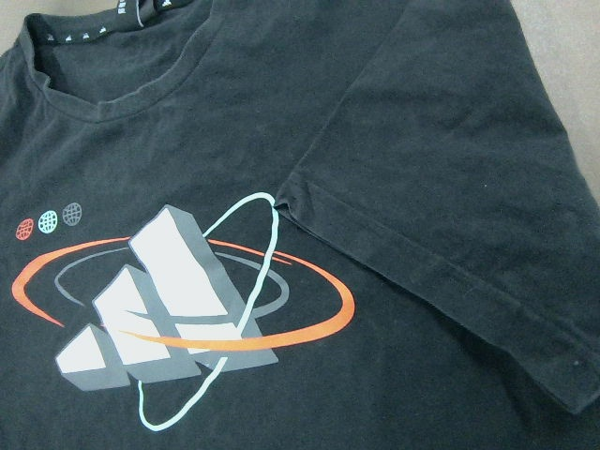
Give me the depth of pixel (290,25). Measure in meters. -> 0.286 m
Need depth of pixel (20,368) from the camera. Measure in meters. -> 0.315 m
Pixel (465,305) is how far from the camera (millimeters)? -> 213 mm
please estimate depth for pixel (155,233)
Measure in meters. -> 0.296 m
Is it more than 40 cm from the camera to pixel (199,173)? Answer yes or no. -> No
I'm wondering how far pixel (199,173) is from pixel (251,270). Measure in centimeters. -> 7.7 cm
